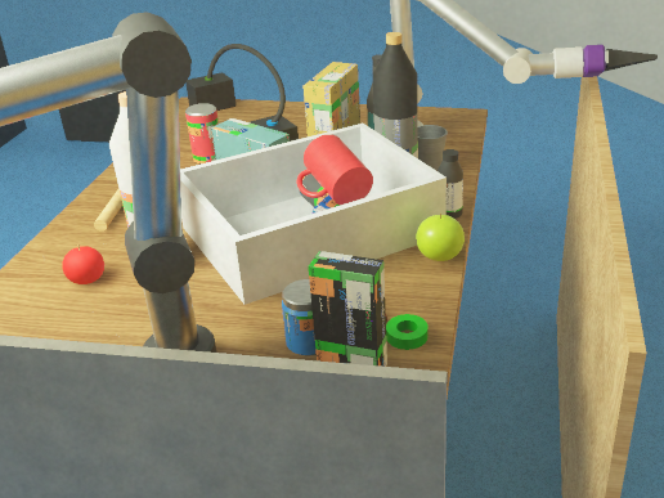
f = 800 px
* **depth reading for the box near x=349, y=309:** 1.09 m
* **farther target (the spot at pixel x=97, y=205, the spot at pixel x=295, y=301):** the spot at pixel x=97, y=205
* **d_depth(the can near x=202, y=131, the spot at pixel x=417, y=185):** 0.35 m
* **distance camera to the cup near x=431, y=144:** 1.66 m
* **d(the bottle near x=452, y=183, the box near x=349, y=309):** 0.49 m
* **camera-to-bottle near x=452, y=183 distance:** 1.48 m
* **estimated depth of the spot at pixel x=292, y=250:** 1.32 m
